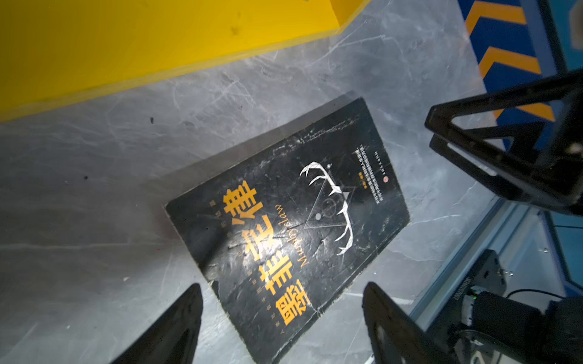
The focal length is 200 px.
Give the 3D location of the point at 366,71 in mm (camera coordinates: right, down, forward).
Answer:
(101, -122, 249)

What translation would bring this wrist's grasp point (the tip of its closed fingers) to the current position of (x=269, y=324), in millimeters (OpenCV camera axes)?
(-11, 56, 66)

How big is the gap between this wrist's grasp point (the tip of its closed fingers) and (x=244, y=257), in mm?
65

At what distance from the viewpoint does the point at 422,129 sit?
0.932 feet

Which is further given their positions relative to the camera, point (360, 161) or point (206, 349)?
point (360, 161)

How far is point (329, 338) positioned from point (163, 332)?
191 millimetres

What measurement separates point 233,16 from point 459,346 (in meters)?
0.448

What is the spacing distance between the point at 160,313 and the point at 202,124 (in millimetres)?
134

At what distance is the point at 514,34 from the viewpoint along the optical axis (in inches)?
14.10

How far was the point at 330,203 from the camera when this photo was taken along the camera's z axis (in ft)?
0.640

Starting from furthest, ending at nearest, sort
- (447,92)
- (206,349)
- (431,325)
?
(447,92), (431,325), (206,349)

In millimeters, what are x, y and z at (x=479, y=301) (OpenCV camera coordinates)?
(257, 151, 268)

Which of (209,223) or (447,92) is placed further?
(447,92)

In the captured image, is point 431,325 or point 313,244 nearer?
point 313,244

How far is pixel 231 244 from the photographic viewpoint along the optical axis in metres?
0.148

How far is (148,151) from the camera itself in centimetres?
15.0

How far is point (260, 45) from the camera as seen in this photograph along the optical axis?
0.181 m

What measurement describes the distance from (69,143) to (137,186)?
46 millimetres

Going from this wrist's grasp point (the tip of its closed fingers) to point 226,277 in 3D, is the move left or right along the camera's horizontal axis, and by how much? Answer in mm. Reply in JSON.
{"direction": "left", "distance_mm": 40}

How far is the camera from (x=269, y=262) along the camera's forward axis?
163 millimetres

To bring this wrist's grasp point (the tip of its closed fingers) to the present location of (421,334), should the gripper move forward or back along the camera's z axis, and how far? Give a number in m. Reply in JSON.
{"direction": "back", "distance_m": 0.029}

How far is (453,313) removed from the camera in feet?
0.896

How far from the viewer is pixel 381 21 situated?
0.870 feet

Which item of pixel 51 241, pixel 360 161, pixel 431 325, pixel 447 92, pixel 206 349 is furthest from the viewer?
pixel 447 92

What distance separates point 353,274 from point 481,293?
0.219 metres

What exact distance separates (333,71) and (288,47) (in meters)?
0.056

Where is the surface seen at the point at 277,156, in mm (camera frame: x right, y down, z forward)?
(-6, -17, 172)
